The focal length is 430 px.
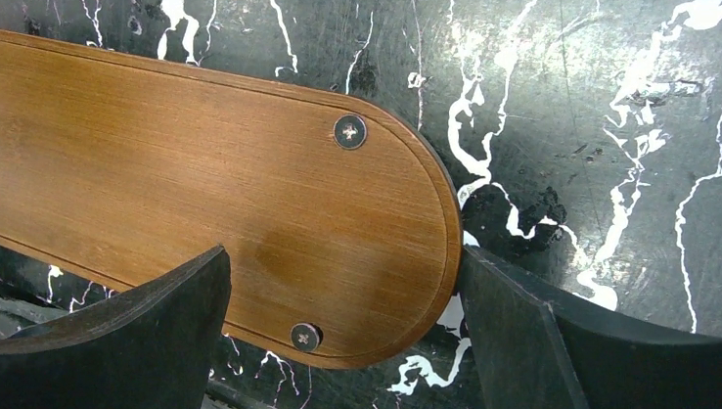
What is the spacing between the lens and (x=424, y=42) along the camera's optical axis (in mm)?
154

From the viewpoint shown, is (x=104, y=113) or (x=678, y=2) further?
(x=104, y=113)

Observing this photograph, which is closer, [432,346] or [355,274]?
[355,274]

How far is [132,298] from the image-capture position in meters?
0.094

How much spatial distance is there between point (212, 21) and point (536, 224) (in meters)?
0.154

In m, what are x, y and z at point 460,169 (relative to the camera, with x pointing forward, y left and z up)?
(0.158, -0.037, 0.013)

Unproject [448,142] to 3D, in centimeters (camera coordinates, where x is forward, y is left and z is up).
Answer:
(15.8, -3.2, 2.3)

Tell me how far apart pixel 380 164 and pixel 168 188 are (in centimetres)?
8.6

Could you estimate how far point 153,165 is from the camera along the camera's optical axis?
0.163 m

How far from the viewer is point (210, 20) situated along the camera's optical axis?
17.7 centimetres

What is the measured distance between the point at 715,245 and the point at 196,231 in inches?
7.10

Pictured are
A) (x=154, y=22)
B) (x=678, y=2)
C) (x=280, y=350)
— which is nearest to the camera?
(x=678, y=2)

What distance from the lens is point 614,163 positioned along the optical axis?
0.468 feet

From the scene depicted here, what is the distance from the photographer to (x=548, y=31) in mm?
141

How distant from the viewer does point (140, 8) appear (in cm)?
18.6

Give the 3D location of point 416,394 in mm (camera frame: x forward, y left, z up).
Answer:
(181, -23, -81)

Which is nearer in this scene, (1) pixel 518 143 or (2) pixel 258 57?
(1) pixel 518 143

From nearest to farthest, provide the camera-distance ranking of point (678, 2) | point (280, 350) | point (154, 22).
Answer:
point (678, 2), point (280, 350), point (154, 22)

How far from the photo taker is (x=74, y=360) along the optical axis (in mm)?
61

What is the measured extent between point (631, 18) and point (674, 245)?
75mm

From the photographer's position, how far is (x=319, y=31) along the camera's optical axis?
16.4cm

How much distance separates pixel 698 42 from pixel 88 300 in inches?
11.53

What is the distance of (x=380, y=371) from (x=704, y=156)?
0.142m
